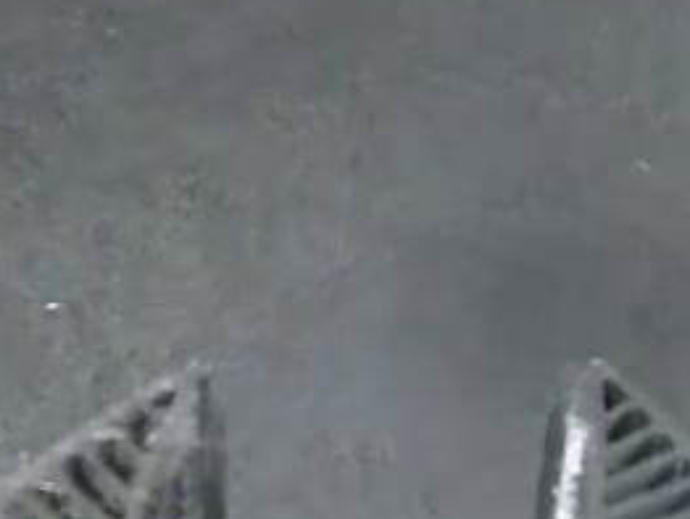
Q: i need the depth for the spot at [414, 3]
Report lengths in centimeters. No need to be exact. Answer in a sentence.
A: The depth of the spot at [414, 3] is 19 cm.
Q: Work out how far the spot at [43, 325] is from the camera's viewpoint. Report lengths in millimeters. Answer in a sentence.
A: The spot at [43, 325] sits 186 mm from the camera.
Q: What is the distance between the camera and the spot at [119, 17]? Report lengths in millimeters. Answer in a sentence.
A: From where the picture was taken, the spot at [119, 17] is about 191 mm away.
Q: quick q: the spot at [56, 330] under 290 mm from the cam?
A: Yes.
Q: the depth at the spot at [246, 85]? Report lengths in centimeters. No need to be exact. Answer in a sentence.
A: The depth of the spot at [246, 85] is 19 cm.
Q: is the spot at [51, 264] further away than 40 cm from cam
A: No.
